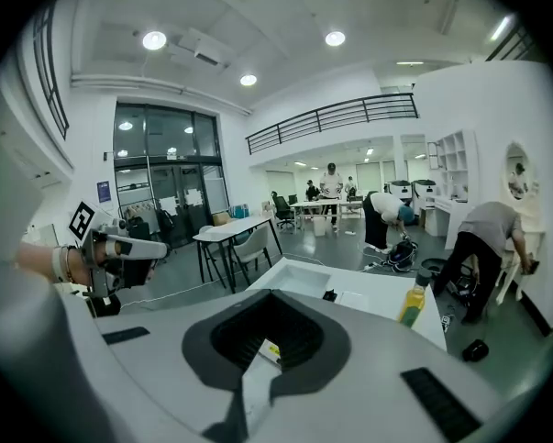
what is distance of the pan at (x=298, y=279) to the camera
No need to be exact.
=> approximately 44 cm
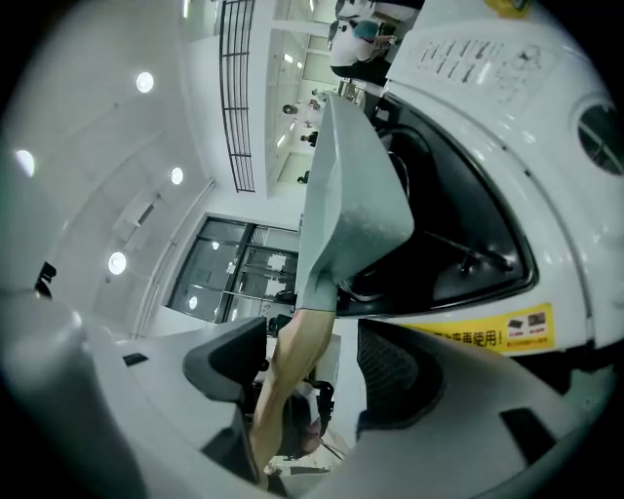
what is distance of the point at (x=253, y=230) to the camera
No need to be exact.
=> approximately 481 cm
